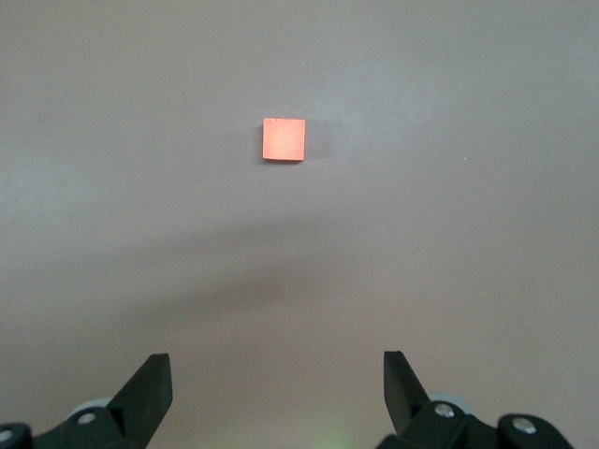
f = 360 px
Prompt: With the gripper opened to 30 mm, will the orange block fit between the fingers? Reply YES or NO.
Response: NO

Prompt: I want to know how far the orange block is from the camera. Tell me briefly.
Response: It's about 550 mm away.

